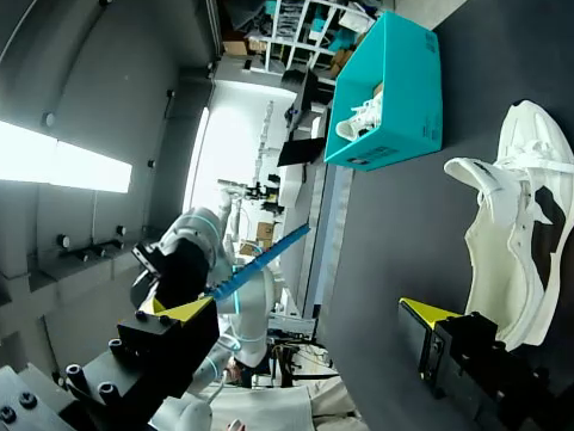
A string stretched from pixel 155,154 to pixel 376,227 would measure 491 cm.
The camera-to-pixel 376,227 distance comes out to 64 cm.
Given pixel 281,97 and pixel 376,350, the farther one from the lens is pixel 281,97.
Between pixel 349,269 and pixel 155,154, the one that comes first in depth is pixel 349,269.
